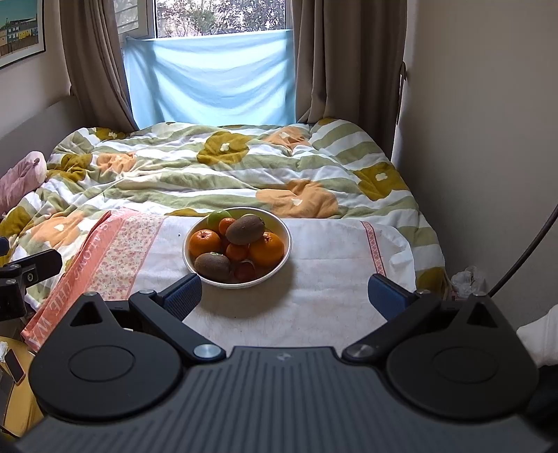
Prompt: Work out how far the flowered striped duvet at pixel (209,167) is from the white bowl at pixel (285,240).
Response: About 72.2 centimeters.

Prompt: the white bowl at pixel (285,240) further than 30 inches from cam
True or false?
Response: False.

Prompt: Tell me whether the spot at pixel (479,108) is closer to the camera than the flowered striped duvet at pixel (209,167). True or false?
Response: True.

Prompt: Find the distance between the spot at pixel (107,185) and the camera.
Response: 100.4 centimeters, roughly.

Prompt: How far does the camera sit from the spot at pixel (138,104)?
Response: Depth: 153.7 centimeters.

